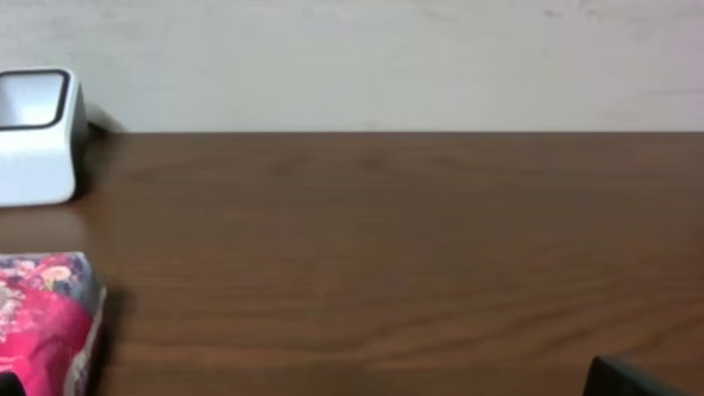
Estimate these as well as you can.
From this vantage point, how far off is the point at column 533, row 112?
63.8 cm
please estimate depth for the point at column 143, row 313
34.4 cm
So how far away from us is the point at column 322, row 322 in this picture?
34.9 cm
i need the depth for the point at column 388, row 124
62.3 cm
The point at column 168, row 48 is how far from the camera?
55.3 cm
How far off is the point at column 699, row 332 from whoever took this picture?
36.8 cm
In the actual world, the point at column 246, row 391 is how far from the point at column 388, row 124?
39.0 cm
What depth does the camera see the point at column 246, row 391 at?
29.6 cm
